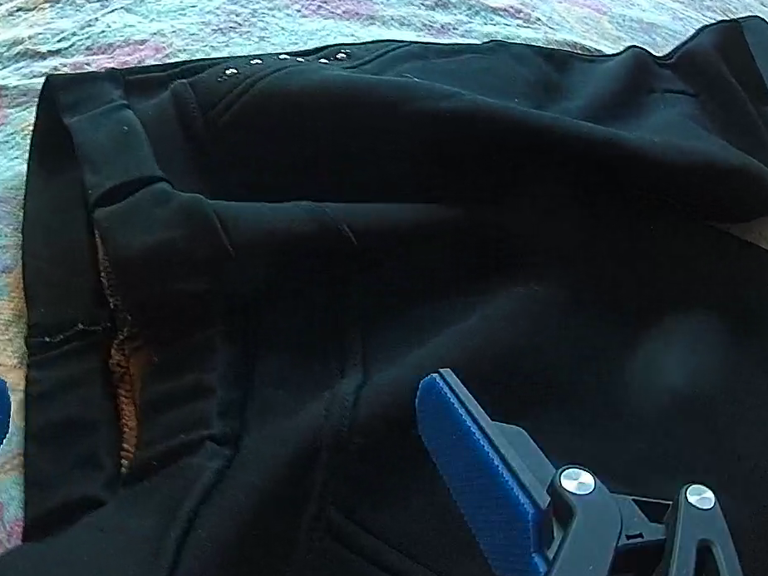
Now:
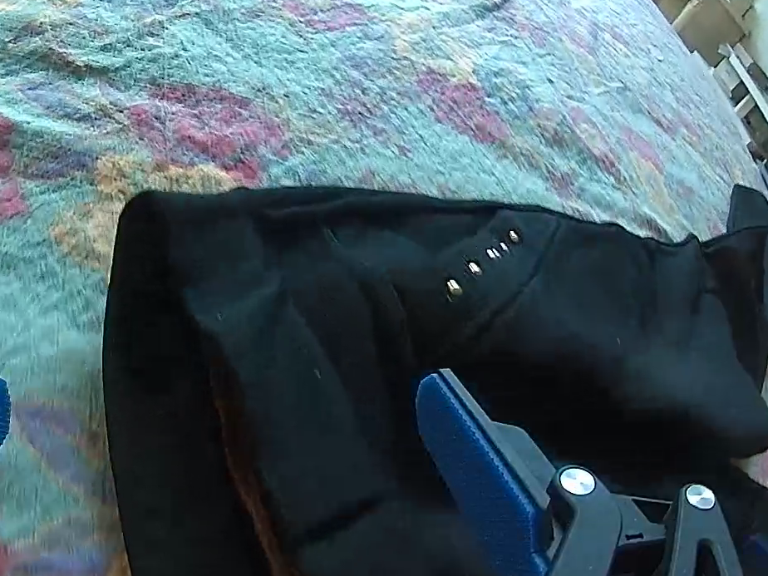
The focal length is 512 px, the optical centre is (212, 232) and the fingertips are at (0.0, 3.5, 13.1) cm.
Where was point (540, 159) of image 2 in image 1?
[415, 18]
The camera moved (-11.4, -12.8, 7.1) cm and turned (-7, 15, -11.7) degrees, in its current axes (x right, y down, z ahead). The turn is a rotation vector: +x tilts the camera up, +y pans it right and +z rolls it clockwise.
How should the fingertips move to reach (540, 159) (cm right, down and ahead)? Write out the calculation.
Same point in image 1: (415, 18)
Lens distortion: too large to triangulate
Depth ≈ 27.5 cm
Right of the camera ≈ 21.0 cm
Down from the camera ≈ -4.7 cm
From the fingertips = (right, down, depth) − fingertips = (21.0, -4.7, 27.5) − (0.0, 3.5, 13.1) = (21.0, -8.2, 14.4) cm
Between the fingers? no
